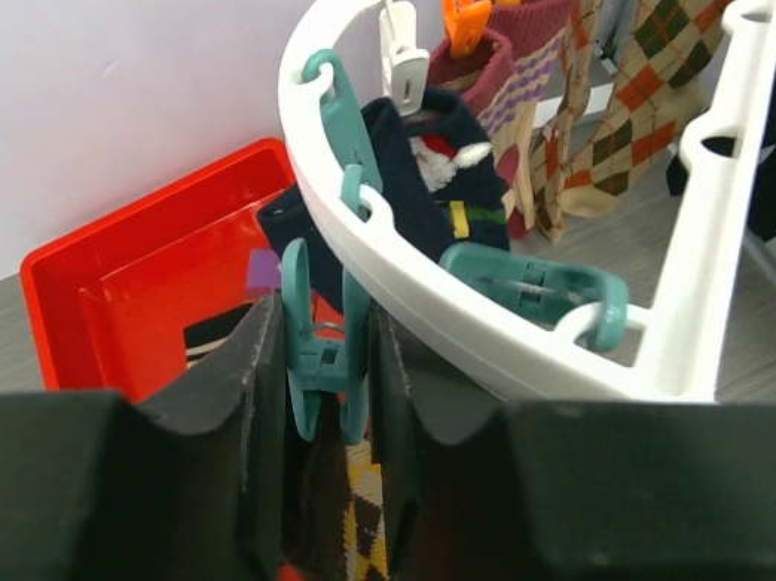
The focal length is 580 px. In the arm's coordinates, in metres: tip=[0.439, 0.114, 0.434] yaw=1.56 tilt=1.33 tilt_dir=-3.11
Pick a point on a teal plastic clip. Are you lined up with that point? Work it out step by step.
Teal plastic clip: pixel (347, 132)
Spot straight below the gripper: (426, 469)
Gap right in the picture ~ 0.007 m, after correcting for the viewing angle (in raw pixels, the point is left of the landing spot)
Gap up in the picture ~ 0.043 m
Picture right, in the arm's axes = (cos(yaw), sin(yaw)) = (cos(1.56), sin(1.56)) = (0.011, 1.000)
Picture up, in the arm's axes = (-sin(yaw), cos(yaw)) = (-1.000, 0.011)
Move = gap right * picture right + gap up * picture up = 0.007 * (0.011, 1.000) + 0.043 * (-1.000, 0.011) = (-0.043, 0.007) m
New position = tip + move = (0.439, 0.114) + (-0.043, 0.007) = (0.396, 0.121) m
Distance to move = sqrt((-0.043)**2 + 0.007**2) = 0.044 m
Lined up (within 0.02 m)? 0.044 >= 0.02, so no
